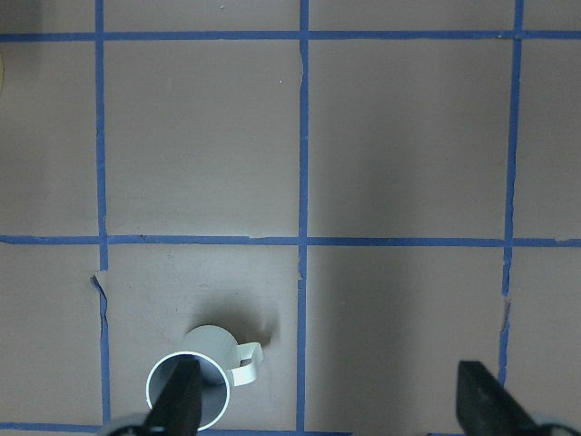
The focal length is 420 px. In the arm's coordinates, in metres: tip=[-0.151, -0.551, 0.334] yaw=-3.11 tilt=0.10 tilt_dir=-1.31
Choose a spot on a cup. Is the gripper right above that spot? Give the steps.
Cup: at (209, 344)
Where the gripper would land: (312, 262)
Offset right in the image ≈ -0.112 m
Offset up in the image ≈ -0.079 m
Image right, in the arm's axes = (cos(yaw), sin(yaw)) = (cos(-3.11), sin(-3.11)) = (-1.000, -0.032)
Image up, in the arm's axes = (-sin(yaw), cos(yaw)) = (0.032, -1.000)
Move = offset right × image right + offset up × image up = -0.112 × (-1.000, -0.032) + (-0.079) × (0.032, -1.000) = (0.109, 0.083) m
Target = tip + move = (-0.151, -0.551) + (0.109, 0.083) = (-0.042, -0.468) m
Distance to move = √(0.109² + 0.083²) = 0.137 m
Lined up (within 0.02 m)? 0.137 ≥ 0.02, so no
